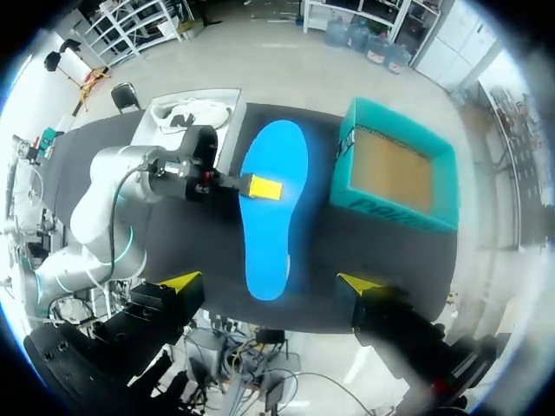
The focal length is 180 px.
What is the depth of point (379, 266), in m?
0.470
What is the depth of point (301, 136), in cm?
24.2
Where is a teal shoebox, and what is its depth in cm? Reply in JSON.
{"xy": [395, 168], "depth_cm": 50.4}
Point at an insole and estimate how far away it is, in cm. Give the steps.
Location: (276, 156)
Edge pixels: (240, 203), (292, 213)
Size in the image = √((292 − 240)² + (213 − 203)²) = 53 px
Real size ≈ 6.9 cm
Distance from the camera = focal length × real size / size in the image = 180 × 6.9 / 53 = 23.4 cm
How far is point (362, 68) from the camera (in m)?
1.437
